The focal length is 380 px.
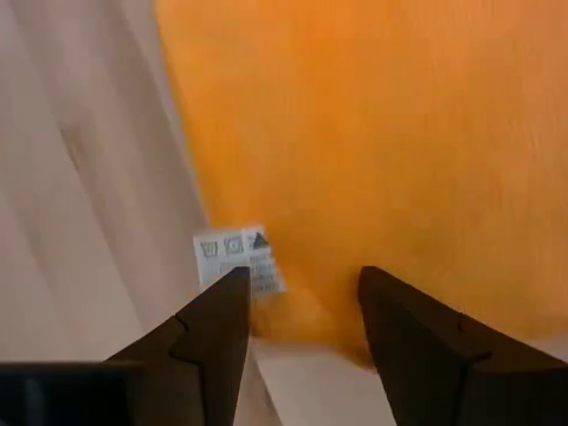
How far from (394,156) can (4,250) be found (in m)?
0.182

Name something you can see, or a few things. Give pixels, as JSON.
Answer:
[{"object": "care label", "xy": [240, 259]}]

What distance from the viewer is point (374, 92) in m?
0.108

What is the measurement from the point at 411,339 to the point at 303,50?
0.274ft

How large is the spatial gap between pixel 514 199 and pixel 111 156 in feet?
0.442

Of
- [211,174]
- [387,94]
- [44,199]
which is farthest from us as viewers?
[44,199]

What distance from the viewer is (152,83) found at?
0.133 metres

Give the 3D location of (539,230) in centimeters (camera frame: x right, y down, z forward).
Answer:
(6.6, 0.4, 9.9)

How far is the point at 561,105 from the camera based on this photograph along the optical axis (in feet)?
0.305

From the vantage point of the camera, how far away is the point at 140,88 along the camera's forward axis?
0.135 meters

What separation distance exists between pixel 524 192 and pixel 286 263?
0.228ft

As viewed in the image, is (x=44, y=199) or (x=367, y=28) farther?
(x=44, y=199)

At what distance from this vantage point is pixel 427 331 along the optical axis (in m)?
0.070

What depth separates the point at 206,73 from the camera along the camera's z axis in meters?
0.124

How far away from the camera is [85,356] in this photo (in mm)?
171

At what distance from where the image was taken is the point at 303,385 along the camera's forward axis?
5.22 inches

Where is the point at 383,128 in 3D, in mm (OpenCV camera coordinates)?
(28, -24, 109)

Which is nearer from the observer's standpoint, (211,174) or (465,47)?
(465,47)
